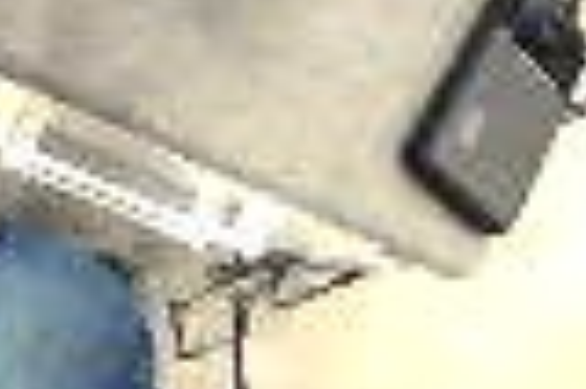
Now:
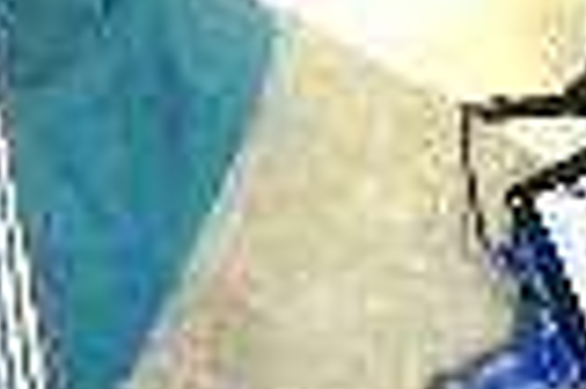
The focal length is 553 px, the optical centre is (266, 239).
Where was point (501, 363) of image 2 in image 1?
out of view
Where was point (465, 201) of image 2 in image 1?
out of view
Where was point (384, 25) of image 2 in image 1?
out of view
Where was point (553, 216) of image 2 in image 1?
out of view
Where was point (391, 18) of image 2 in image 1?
out of view
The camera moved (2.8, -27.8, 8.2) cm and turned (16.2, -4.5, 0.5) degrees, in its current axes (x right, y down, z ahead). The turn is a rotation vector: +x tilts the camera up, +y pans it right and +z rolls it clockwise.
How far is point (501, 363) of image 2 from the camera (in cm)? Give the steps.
In image 1: out of view, so can't triangulate
Depth: about 27.9 cm
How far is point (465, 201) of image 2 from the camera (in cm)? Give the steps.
In image 1: out of view, so can't triangulate
Depth: about 30.0 cm
